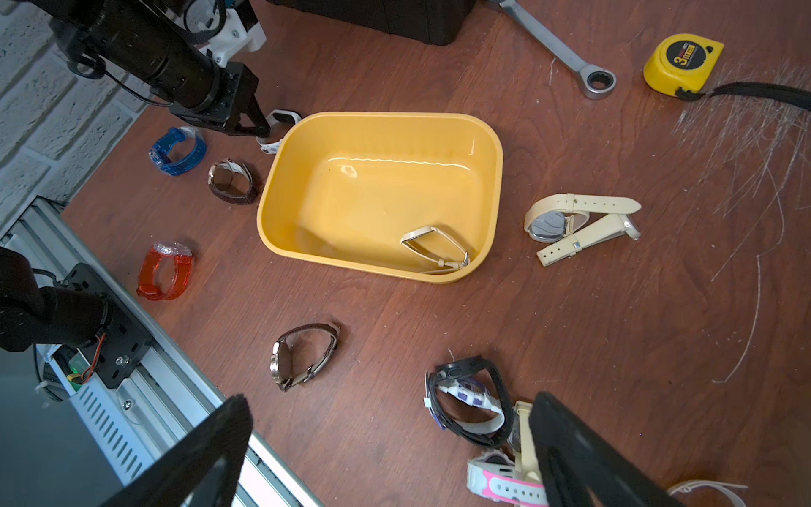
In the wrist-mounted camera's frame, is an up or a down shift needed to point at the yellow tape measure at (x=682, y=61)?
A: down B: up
B

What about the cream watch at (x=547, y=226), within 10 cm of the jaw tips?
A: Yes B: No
B

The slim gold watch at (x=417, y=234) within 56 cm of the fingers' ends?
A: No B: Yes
B

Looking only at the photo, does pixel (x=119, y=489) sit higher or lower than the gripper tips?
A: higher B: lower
B

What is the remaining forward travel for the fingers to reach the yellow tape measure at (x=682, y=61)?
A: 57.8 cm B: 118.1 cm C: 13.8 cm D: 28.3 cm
D

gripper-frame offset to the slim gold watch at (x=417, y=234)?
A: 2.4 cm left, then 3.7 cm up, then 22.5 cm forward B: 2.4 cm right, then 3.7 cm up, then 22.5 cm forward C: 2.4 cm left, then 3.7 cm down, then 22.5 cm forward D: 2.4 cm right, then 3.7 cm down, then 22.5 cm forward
D

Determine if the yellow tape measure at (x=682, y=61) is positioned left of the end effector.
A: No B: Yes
A

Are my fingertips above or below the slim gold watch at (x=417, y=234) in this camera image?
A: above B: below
B

